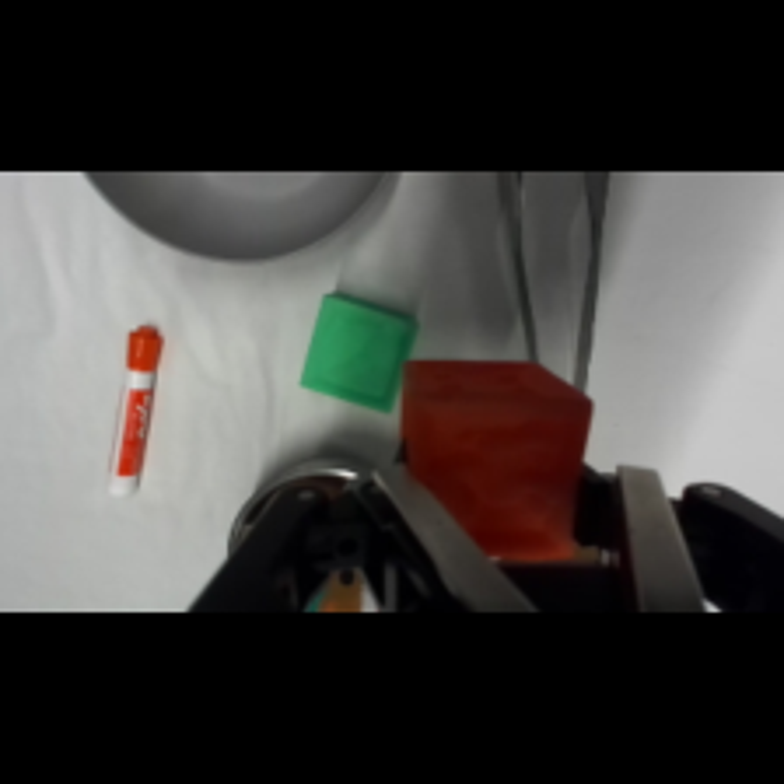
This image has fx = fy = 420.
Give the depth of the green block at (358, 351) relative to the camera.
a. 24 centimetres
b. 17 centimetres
a.

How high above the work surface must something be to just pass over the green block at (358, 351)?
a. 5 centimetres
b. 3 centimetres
a.

